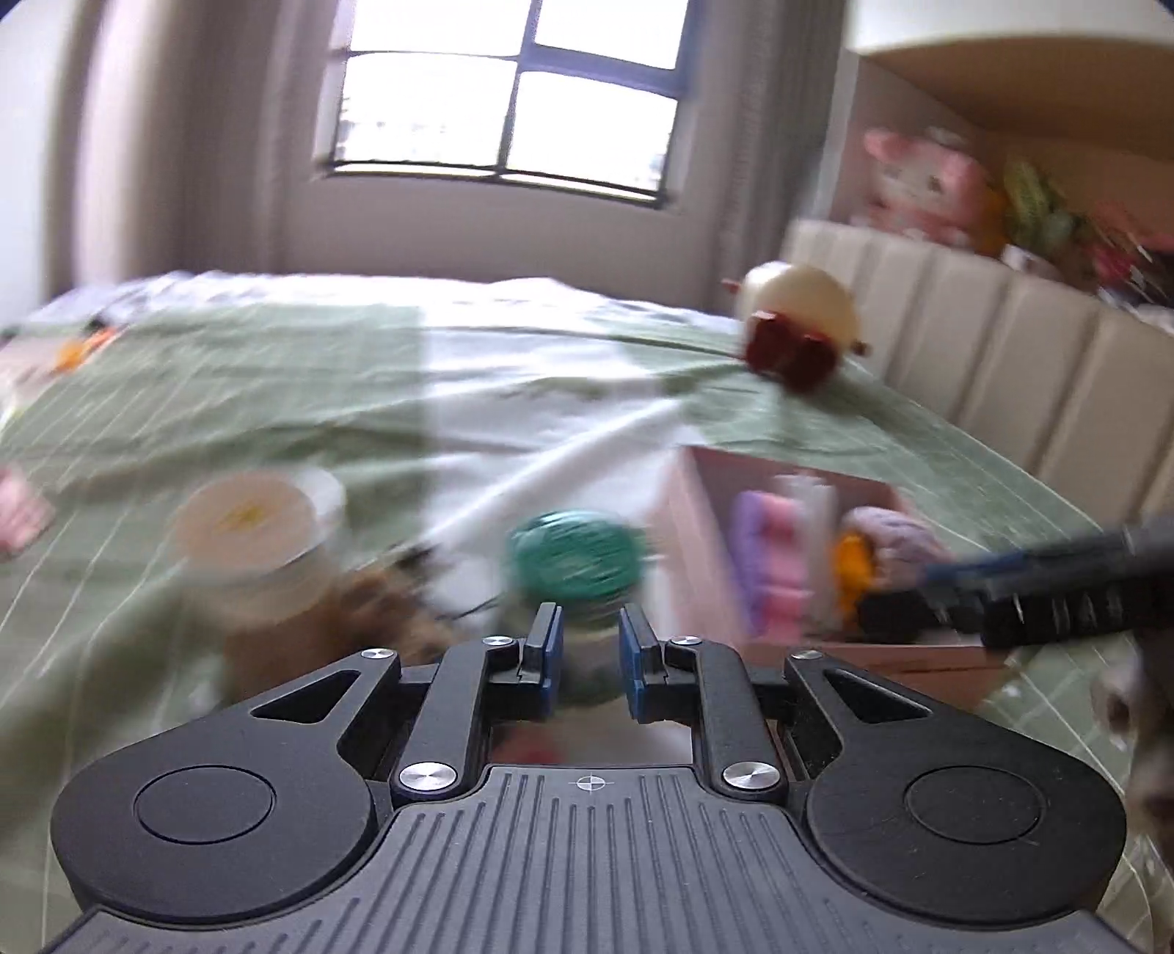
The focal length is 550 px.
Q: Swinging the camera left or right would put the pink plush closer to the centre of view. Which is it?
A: right
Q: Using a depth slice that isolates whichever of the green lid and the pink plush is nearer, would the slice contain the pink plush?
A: no
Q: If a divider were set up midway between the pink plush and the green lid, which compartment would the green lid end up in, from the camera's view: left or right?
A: left
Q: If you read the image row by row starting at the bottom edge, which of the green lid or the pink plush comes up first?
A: the green lid
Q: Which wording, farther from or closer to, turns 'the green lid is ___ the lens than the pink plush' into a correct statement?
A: closer to
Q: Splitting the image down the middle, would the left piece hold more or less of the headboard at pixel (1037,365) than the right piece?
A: less
